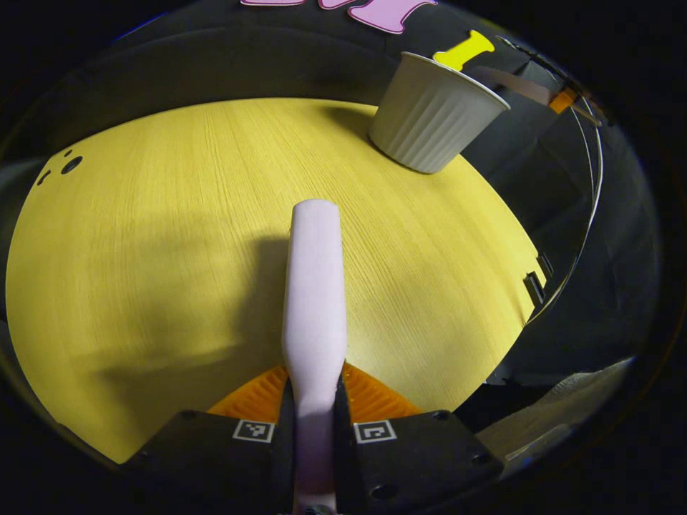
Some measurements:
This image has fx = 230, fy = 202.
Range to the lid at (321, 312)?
not in view
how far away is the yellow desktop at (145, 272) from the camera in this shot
5.3in
